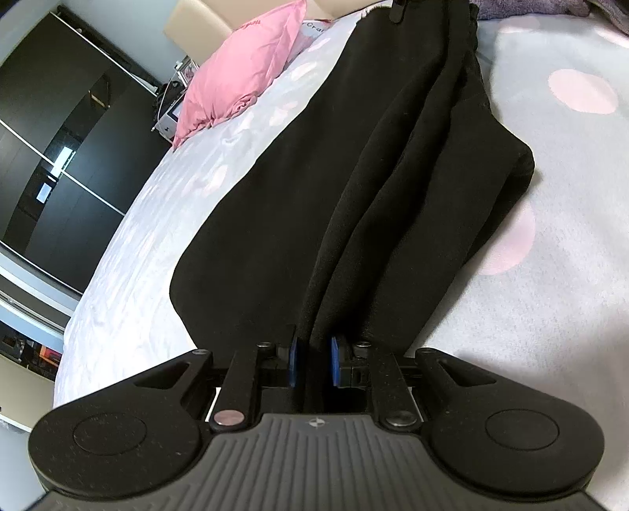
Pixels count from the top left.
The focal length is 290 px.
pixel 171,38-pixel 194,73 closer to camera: pixel 171,38
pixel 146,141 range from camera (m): 1.84
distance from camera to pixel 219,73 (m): 0.68
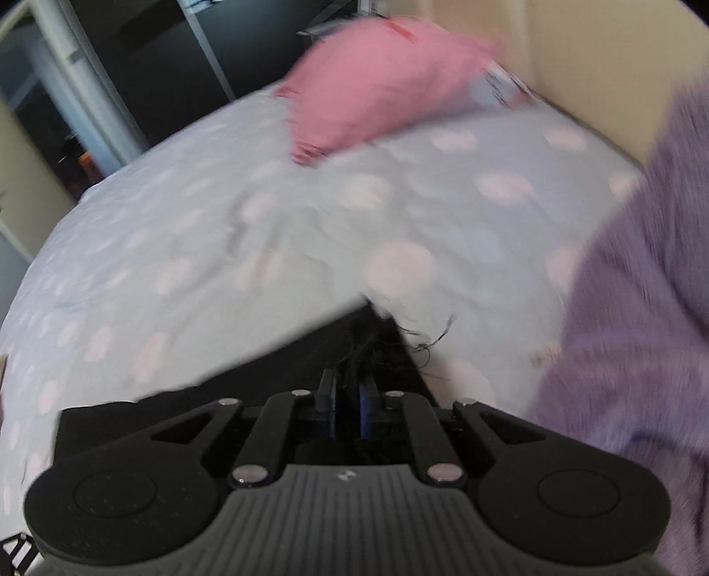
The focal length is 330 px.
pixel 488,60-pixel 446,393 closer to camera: pixel 446,393
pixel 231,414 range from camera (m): 0.08
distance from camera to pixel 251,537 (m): 0.04
